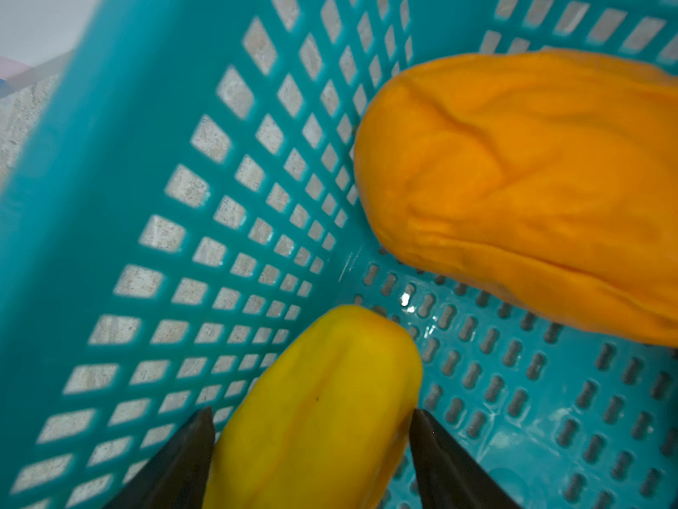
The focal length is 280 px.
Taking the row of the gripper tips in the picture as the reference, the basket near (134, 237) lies above it.
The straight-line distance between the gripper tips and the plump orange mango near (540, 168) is 9.2 centimetres.
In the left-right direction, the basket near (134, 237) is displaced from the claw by 3.5 centimetres to the left.
